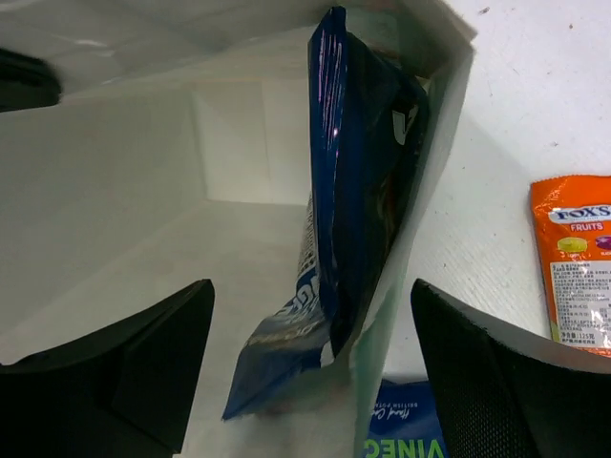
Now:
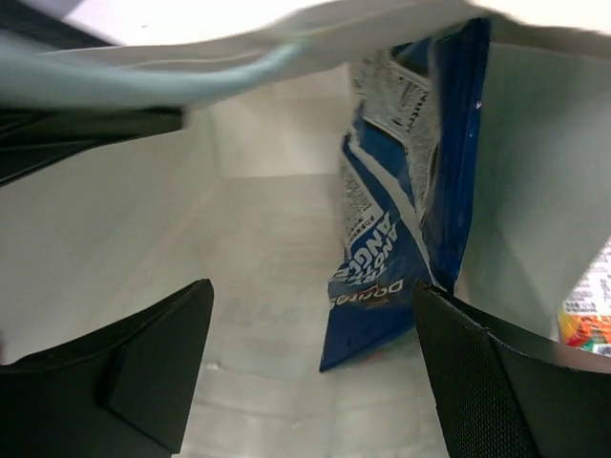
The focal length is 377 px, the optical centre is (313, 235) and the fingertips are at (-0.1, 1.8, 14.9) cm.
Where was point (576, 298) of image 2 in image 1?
[572, 328]
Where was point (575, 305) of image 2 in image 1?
[571, 335]
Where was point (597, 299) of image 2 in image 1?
[595, 329]
